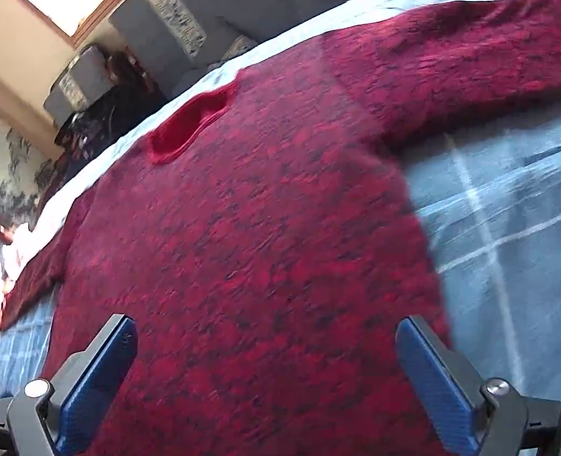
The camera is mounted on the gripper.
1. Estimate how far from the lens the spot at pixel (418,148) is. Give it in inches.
8.1 inches.
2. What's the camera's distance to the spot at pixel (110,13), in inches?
46.3 inches.
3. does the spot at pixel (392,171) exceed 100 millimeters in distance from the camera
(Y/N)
Y.
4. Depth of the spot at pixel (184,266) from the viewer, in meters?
0.249 meters.
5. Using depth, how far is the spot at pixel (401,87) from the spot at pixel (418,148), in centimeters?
5.0 centimeters.
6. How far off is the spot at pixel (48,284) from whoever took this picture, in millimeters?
420 millimeters.
